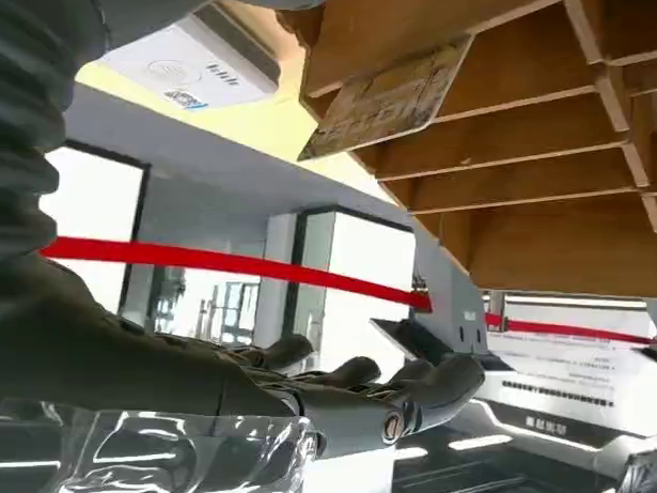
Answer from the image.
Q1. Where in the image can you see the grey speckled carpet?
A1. Not in view.

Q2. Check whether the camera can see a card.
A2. Yes.

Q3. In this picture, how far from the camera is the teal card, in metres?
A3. Can't see any teal card.

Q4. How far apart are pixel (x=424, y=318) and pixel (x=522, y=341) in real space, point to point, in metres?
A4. 5.19

